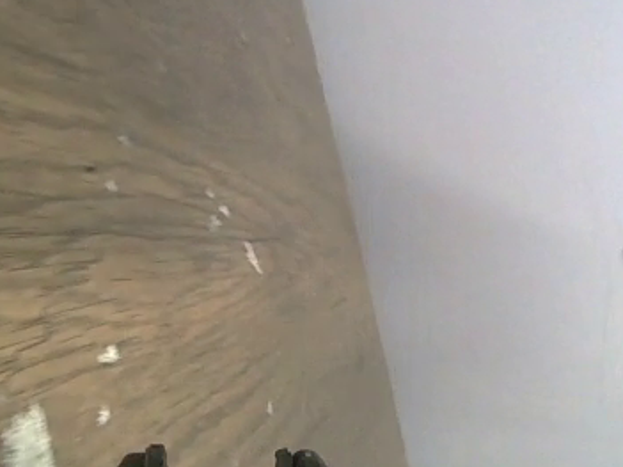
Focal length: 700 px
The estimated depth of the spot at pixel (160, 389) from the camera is 20.4 centimetres.
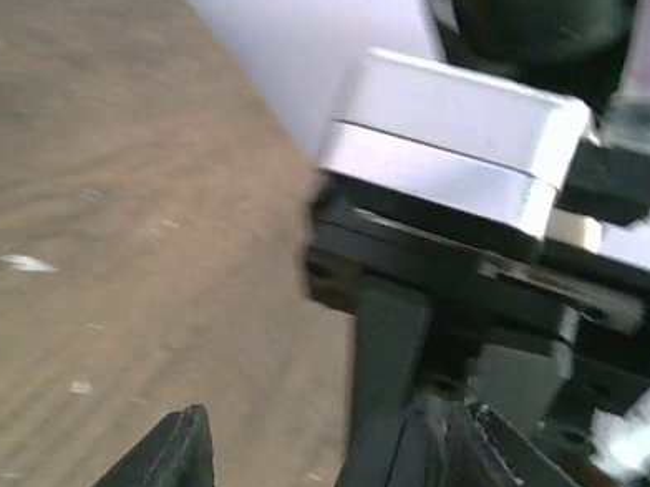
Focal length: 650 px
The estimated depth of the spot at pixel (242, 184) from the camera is 57.4 centimetres.
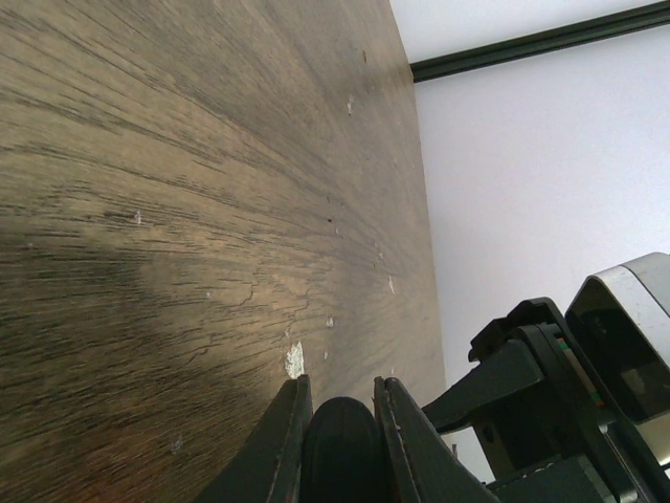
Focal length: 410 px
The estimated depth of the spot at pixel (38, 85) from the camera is 7.0 centimetres.
